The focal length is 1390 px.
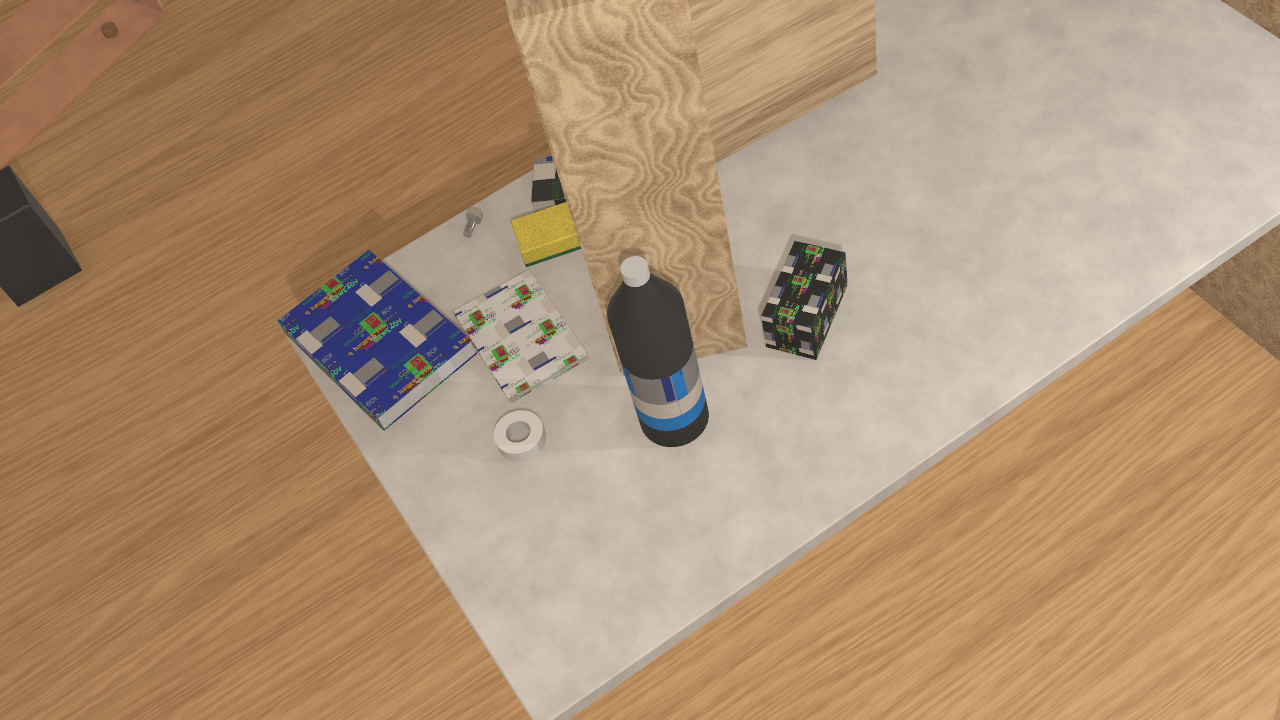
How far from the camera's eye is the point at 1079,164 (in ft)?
6.123

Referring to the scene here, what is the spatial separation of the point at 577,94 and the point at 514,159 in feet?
5.016

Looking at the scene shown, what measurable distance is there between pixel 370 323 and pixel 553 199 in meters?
0.309

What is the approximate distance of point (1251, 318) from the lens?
2.347 metres

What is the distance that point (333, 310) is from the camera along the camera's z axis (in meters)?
1.893

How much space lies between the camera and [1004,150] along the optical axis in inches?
74.82

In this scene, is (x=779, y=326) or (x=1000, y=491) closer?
(x=779, y=326)

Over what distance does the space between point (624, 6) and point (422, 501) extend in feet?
2.354

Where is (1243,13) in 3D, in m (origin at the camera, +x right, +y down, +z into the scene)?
(0.856, -0.491, 1.965)

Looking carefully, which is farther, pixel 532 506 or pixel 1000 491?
pixel 1000 491

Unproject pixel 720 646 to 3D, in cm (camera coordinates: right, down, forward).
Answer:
(12.9, 45.9, 222.2)

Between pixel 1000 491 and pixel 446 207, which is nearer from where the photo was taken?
pixel 1000 491

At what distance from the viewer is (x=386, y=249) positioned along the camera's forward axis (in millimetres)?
2809

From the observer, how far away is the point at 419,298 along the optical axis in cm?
188.1

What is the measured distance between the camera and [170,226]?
2944mm

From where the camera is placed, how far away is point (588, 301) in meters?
1.871

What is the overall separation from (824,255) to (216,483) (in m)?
1.339

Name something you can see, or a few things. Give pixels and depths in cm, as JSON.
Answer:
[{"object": "sponge", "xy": [545, 234], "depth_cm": 190.4}]
